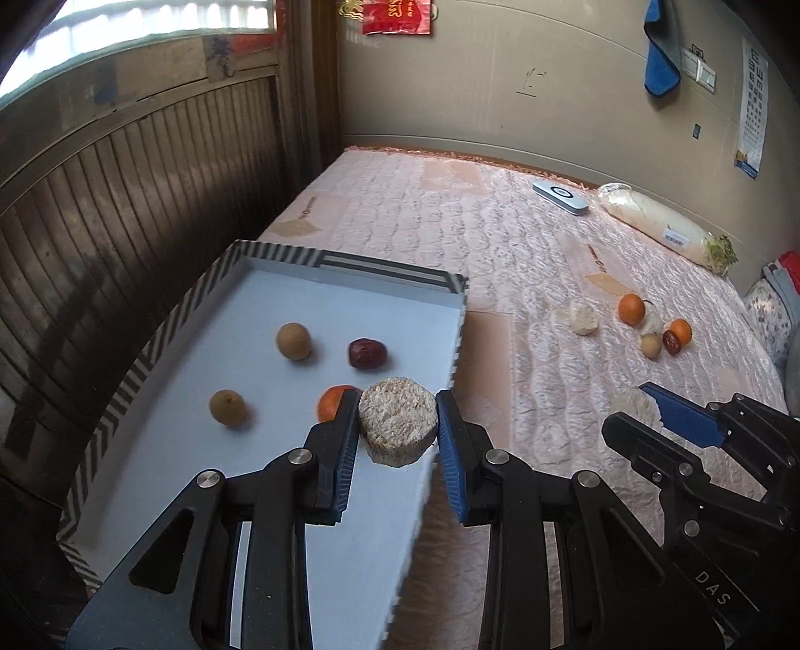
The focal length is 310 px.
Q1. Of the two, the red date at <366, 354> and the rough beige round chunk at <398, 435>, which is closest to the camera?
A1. The rough beige round chunk is closest.

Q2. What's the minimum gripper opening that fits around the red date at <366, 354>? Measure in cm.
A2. Best guess: 2.8 cm.

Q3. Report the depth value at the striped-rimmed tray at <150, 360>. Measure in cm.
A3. It's roughly 18.5 cm from the lens.

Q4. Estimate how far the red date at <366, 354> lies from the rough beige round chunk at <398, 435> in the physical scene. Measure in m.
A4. 0.112 m

